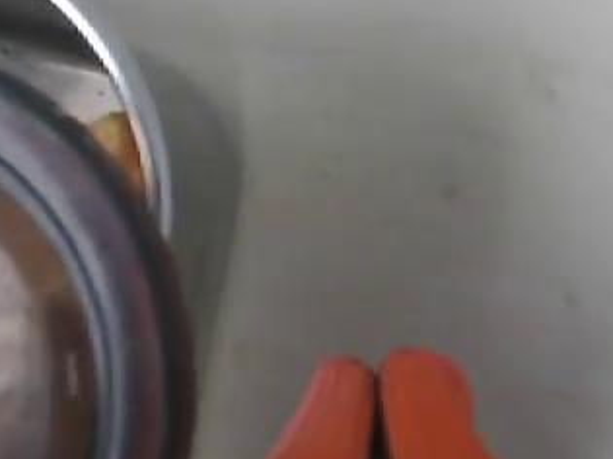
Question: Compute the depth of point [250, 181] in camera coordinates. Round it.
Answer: 0.19 metres

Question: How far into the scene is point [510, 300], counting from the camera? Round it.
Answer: 0.18 metres

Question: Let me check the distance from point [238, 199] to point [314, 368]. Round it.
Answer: 0.04 metres

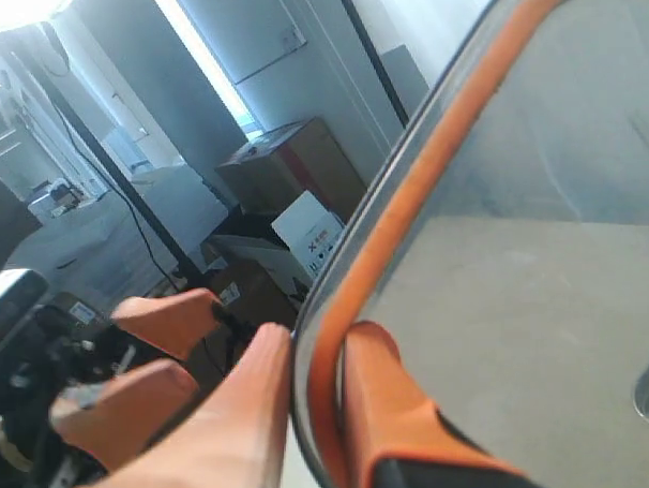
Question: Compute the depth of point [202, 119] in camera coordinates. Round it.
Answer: 2.75 metres

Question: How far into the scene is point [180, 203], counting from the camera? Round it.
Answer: 2.19 metres

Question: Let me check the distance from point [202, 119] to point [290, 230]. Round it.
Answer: 1.21 metres

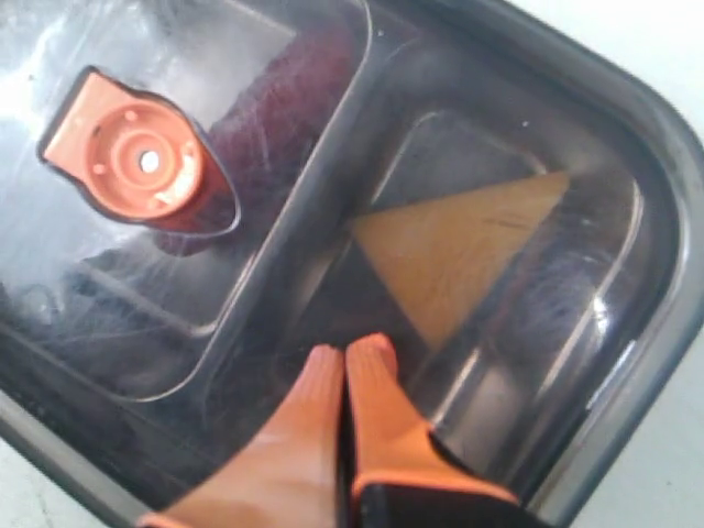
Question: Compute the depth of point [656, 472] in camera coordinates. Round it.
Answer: 0.19 metres

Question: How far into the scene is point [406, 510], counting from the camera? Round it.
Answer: 0.06 metres

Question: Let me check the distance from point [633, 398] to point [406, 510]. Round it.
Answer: 0.08 metres

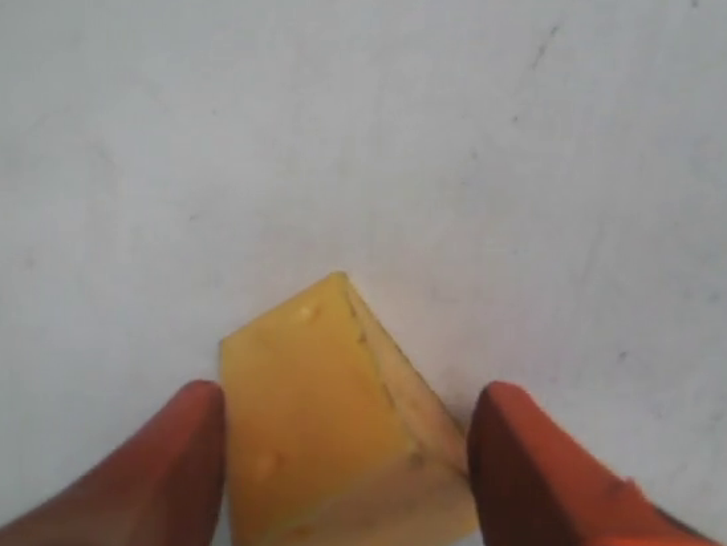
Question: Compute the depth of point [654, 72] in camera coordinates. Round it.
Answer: 0.12 metres

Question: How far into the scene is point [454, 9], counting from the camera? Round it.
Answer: 0.12 metres

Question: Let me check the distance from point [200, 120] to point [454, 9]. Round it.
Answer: 0.05 metres

